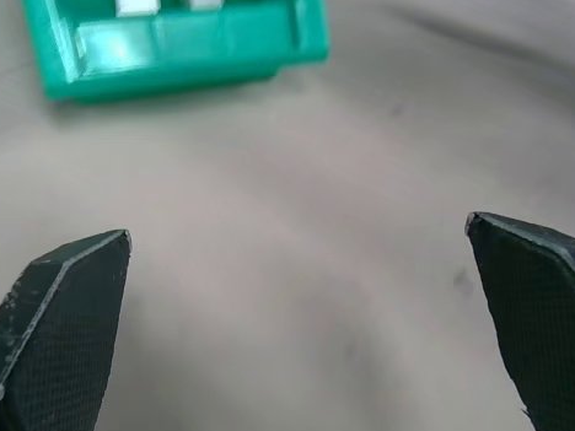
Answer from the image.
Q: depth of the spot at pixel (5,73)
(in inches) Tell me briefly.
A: The depth is 8.4 inches.
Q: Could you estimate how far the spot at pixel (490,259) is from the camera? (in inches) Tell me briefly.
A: It's about 3.7 inches away.
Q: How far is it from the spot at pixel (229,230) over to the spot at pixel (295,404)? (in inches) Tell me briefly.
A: 2.4 inches or so.
